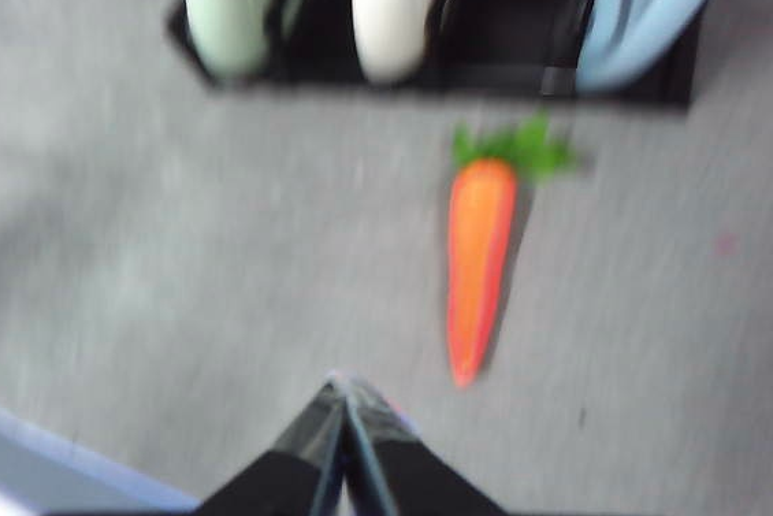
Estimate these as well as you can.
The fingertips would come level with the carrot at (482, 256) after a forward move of 0.243 m.
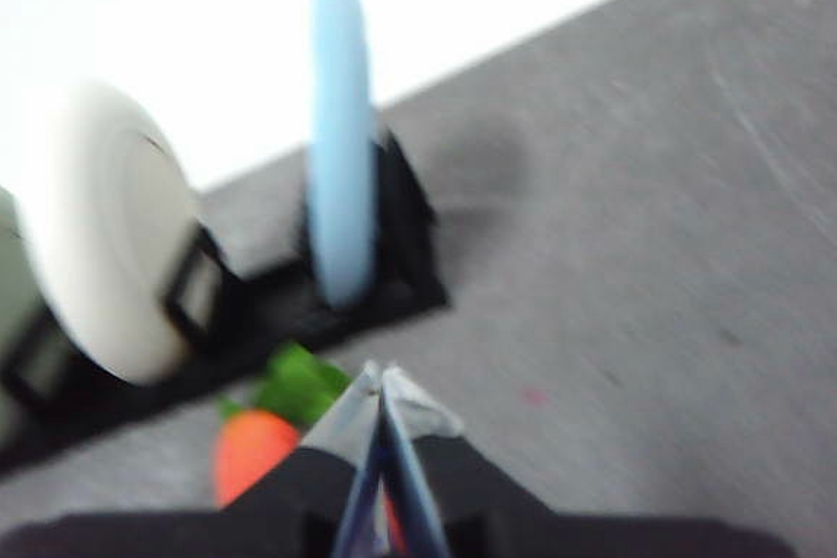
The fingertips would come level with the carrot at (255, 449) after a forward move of 0.150 m.
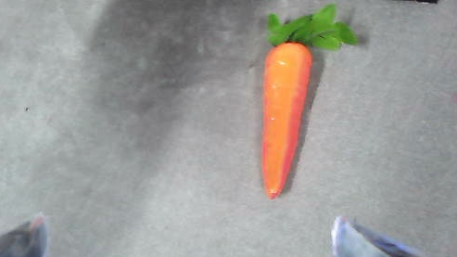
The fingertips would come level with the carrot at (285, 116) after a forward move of 0.233 m.
